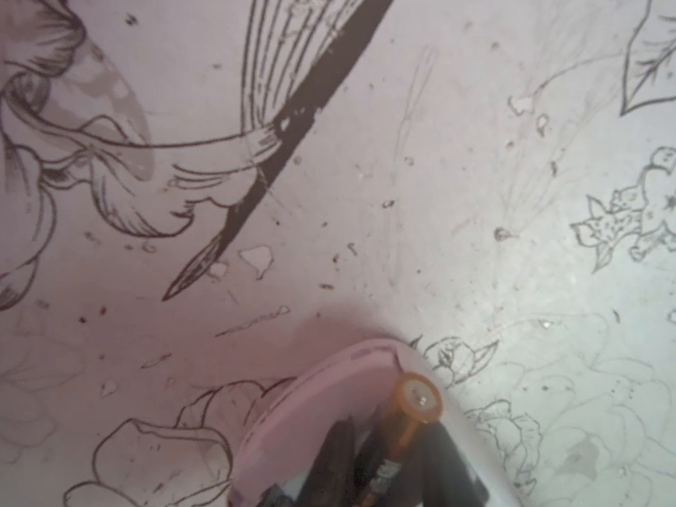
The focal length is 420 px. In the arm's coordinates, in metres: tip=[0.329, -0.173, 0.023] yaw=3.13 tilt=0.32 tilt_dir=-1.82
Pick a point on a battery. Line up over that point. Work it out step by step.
Battery: pixel (412, 409)
Going straight down, the gripper lands at: (383, 451)
Error right in the image ≈ 0.006 m
Error up in the image ≈ 0.013 m
Image right, in the arm's axes = (cos(yaw), sin(yaw)) = (cos(3.13), sin(3.13)) = (-1.000, 0.012)
Image up, in the arm's axes = (-sin(yaw), cos(yaw)) = (-0.012, -1.000)
Move = error right × image right + error up × image up = 0.006 × (-1.000, 0.012) + 0.013 × (-0.012, -1.000) = (-0.006, -0.013) m
Goal = tip + move = (0.329, -0.173) + (-0.006, -0.013) = (0.323, -0.186) m
Length of the move = √((-0.006)² + (-0.013)²) = 0.014 m
Lined up to begin with (within 0.02 m)? 0.014 < 0.02, so yes
